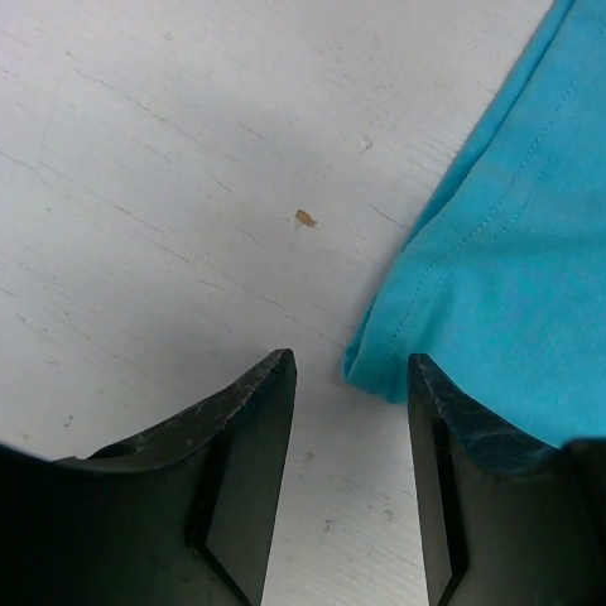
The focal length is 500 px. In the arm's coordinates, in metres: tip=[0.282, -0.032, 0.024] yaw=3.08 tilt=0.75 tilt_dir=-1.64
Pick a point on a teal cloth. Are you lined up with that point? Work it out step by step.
Teal cloth: at (585, 272)
Spot straight below the gripper: (349, 356)
Gap right in the picture ≈ 0.075 m
Gap up in the picture ≈ 0.027 m
Picture right, in the arm's axes = (cos(yaw), sin(yaw)) = (cos(3.08), sin(3.08)) = (-0.998, 0.062)
Picture up, in the arm's axes = (-sin(yaw), cos(yaw)) = (-0.062, -0.998)
Move = gap right × picture right + gap up × picture up = 0.075 × (-0.998, 0.062) + 0.027 × (-0.062, -0.998) = (-0.077, -0.022) m
New position = tip + move = (0.282, -0.032) + (-0.077, -0.022) = (0.205, -0.054) m
Length of the move = √((-0.077)² + (-0.022)²) = 0.080 m
Lined up (within 0.02 m)? 0.080 ≥ 0.02, so no
